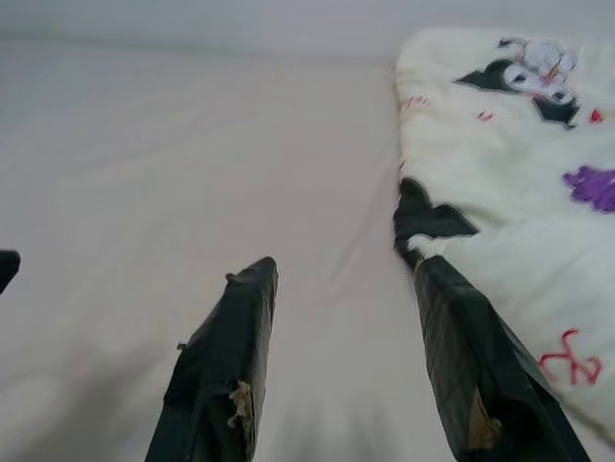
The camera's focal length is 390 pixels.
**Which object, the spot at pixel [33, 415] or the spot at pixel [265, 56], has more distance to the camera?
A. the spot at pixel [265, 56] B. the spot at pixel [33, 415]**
A.

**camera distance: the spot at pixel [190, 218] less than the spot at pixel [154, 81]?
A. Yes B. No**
A.

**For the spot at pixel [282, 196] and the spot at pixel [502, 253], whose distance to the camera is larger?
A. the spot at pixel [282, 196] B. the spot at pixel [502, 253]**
A.

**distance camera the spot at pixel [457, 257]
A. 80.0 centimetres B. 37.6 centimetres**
B.

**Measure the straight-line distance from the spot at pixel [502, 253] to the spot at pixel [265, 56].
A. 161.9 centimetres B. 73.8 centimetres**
B.

